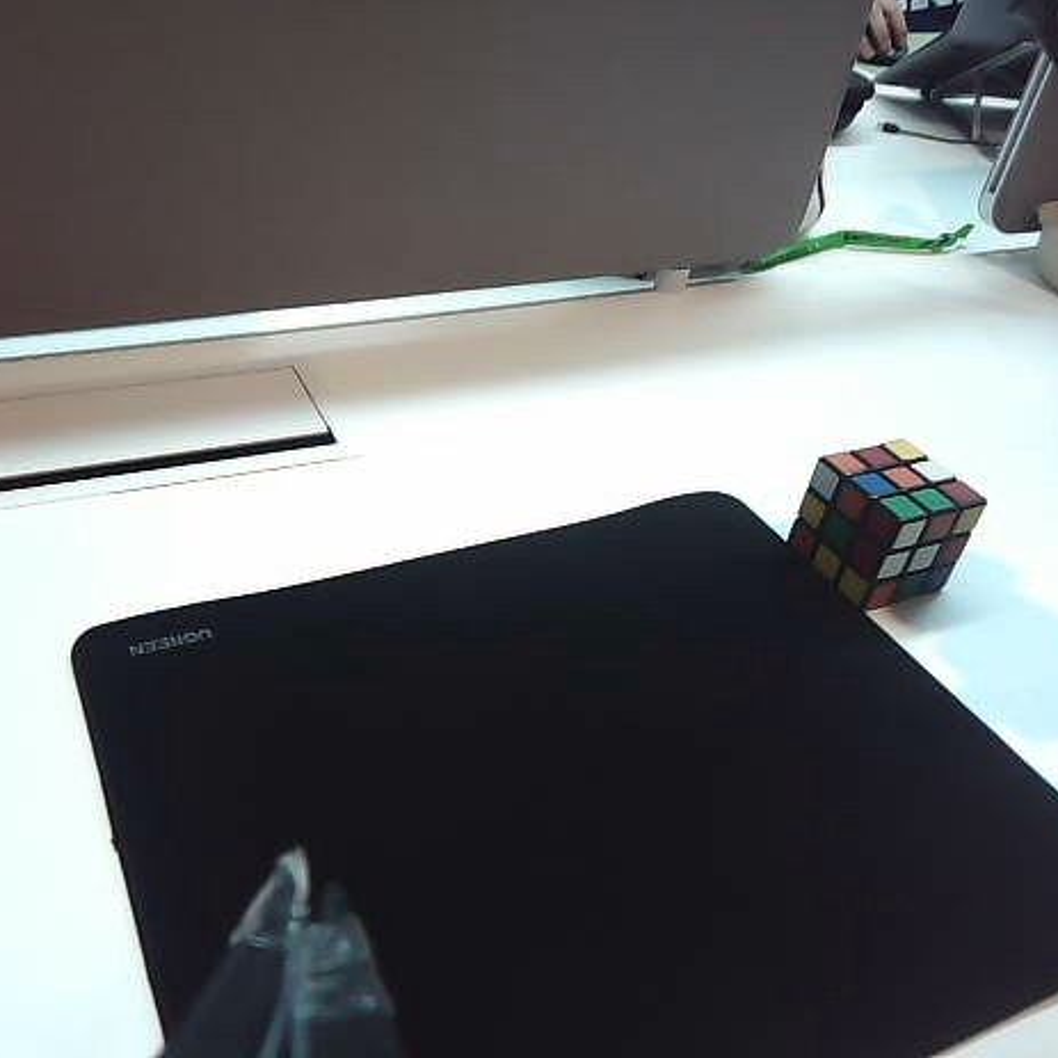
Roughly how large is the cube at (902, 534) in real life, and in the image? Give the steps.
Actual size ≈ 8.1 cm
Opposite edges: (812, 479), (954, 567)
Size in pixels = √((954 - 812)² + (567 - 479)²) = 167 px
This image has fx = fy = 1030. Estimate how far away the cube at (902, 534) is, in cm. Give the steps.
Distance from the camera = focal length × actual size / size in pixels = 1030 × 8.1 / 167 = 50.0 cm
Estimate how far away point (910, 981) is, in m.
0.357
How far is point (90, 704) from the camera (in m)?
0.427
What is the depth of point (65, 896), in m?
0.363
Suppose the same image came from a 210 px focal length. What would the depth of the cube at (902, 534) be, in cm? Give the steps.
Distance from the camera = focal length × actual size / size in pixels = 210 × 8.1 / 167 = 10.2 cm
